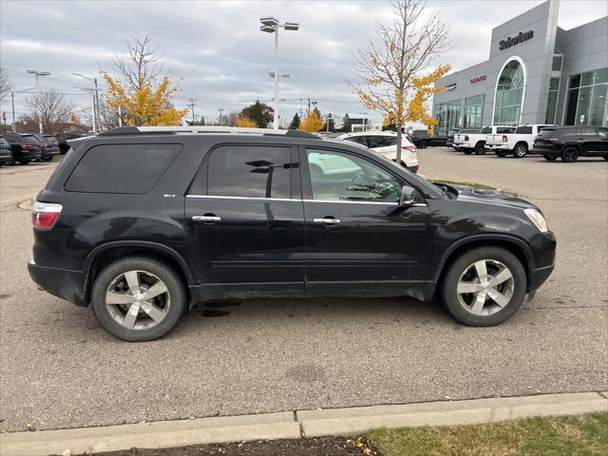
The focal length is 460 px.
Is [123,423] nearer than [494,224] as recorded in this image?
Yes

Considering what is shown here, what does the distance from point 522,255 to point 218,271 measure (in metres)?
2.74

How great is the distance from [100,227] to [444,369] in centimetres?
293

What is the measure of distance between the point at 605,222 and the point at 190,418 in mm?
8878

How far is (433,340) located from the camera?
3939mm

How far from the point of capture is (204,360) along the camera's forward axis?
3.63 m

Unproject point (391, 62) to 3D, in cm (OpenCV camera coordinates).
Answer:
(252, -475, 1315)

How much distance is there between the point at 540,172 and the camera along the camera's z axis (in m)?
18.6

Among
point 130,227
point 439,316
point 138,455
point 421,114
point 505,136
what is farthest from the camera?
point 505,136

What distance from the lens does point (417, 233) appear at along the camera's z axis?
3.96 meters

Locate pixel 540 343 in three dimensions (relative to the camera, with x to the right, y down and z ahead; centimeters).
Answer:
(200, 98, 388)

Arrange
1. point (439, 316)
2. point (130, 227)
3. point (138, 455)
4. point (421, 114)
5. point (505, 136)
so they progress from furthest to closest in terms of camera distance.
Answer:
point (505, 136) → point (421, 114) → point (439, 316) → point (130, 227) → point (138, 455)

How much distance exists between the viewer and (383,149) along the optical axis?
14141 mm

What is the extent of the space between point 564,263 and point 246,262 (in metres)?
4.58

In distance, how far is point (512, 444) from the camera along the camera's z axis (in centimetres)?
254

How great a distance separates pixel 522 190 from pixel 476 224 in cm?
1050

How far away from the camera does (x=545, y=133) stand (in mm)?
24016

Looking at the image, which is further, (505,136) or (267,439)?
(505,136)

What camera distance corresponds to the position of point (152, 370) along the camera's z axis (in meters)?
3.49

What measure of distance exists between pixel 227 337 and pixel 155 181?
147 cm

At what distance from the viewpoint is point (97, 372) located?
3.46 meters

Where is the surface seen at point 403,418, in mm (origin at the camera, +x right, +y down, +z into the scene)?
(602, 1155, 2779)

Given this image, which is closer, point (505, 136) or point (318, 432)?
point (318, 432)
